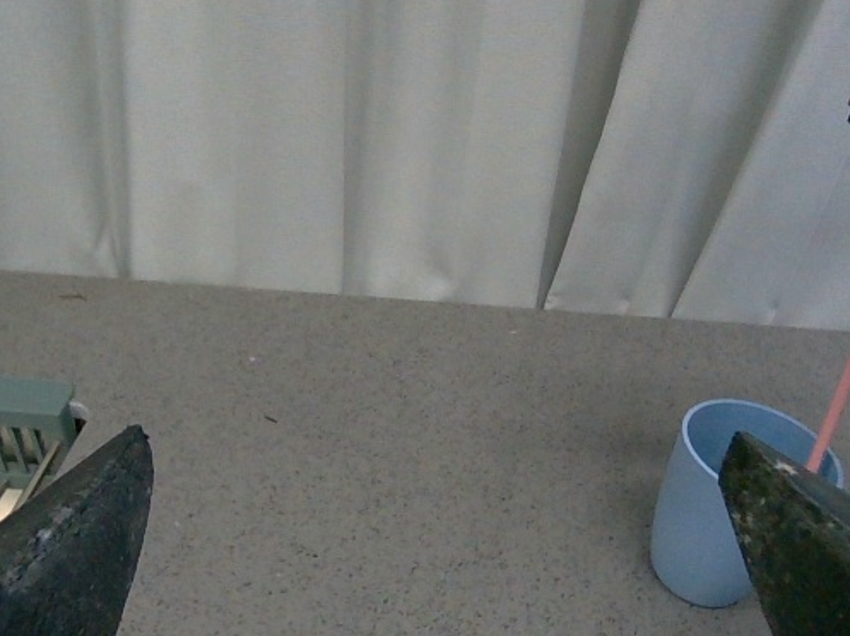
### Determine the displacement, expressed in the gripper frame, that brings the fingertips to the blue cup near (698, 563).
0.175 m right / 0.234 m down / 0.184 m forward.

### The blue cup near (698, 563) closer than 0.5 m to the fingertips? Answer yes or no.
Yes.

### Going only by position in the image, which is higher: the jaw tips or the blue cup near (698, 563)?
The jaw tips.

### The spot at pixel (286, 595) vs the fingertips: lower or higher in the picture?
Lower.

